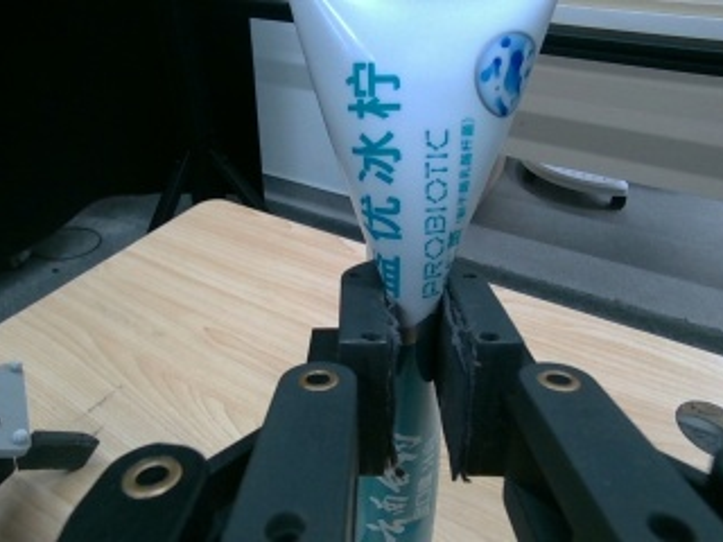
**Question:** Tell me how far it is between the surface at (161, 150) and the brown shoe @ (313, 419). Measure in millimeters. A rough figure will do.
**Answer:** This photo doesn't show any brown shoe.

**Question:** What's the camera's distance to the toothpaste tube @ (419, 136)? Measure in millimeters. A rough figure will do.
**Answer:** The camera is 70 mm from the toothpaste tube @ (419, 136).

